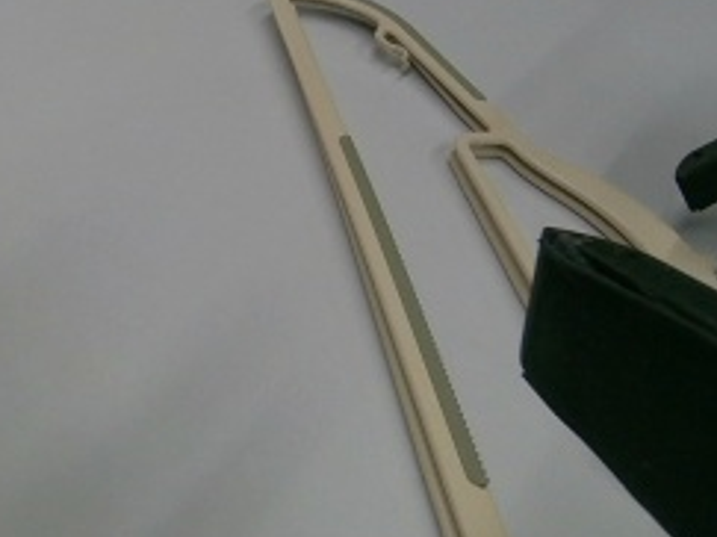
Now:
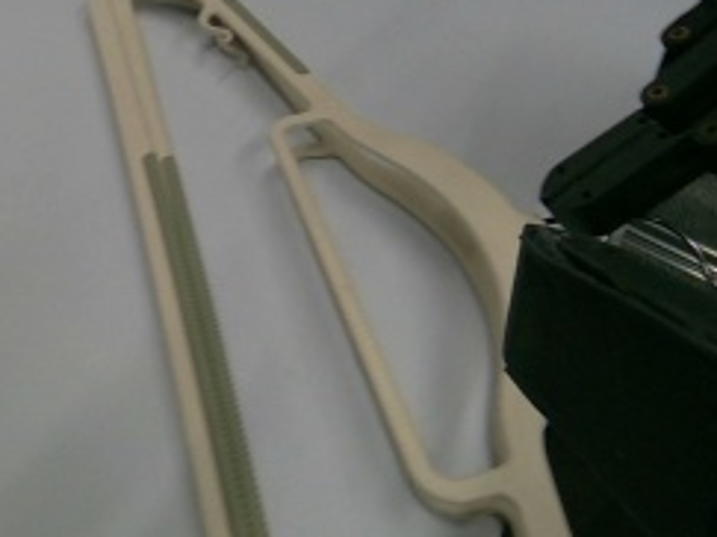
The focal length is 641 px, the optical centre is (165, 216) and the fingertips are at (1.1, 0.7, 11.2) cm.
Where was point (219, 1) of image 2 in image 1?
[392, 21]
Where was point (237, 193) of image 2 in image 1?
[426, 198]
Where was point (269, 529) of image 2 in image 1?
[488, 478]
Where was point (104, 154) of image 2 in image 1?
[292, 148]
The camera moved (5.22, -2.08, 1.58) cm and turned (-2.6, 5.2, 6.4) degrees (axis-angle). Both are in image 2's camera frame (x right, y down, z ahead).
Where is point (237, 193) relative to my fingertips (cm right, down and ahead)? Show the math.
In image 1: (426, 198)
Lens distortion: small
Corrected for the turn = (426, 198) rotated by (2.6, -5.2, -6.4) degrees = (356, 145)
Shift in x = 356 − 237 = 119 px
Pixels from centre = 356 − 165 = 191 px
Depth = (focal length × move right − pixels from centre × move ahead) ÷ shift = (641 × 5.22 − 191 × 1.58) ÷ 119 = (3346.02 − 301.78) ÷ 119 = 3044.24 ÷ 119 = 25.6 cm
Right of the camera = (x − centre x) × depth ÷ focal length = (237 − 165) × 25.6 ÷ 641 = 2.9 cm
Down from the camera = (y − centre y) × depth ÷ focal length = (193 − 216) × 25.6 ÷ 641 = -0.9 cm
From the fingertips = (right, down, depth) − fingertips = (2.9, -0.9, 25.6) − (1.1, 0.7, 11.2) = (1.8, -1.6, 14.4) cm
Would closing now pinch that exact spot? no
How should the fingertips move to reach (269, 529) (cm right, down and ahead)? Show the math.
In image 1: (488, 478)
Lens distortion: small
Corrected for the turn = (488, 478) rotated by (2.6, -5.2, -6.4) degrees = (437, 403)
Shift in x = 437 − 269 = 168 px
Pixels from centre = 437 − 165 = 272 px
Depth = (focal length × move right − pixels from centre × move ahead) ÷ shift = (641 × 5.22 − 272 × 1.58) ÷ 168 = (3346.02 − 429.76) ÷ 168 = 2916.26 ÷ 168 = 17.4 cm
Right of the camera = (x − centre x) × depth ÷ focal length = (269 − 165) × 17.4 ÷ 641 = 2.8 cm
Down from the camera = (y − centre y) × depth ÷ focal length = (529 − 216) × 17.4 ÷ 641 = 8.5 cm
From the fingertips = (right, down, depth) − fingertips = (2.8, 8.5, 17.4) − (1.1, 0.7, 11.2) = (1.7, 7.8, 6.2) cm
Would closing now pinch that exact spot? no
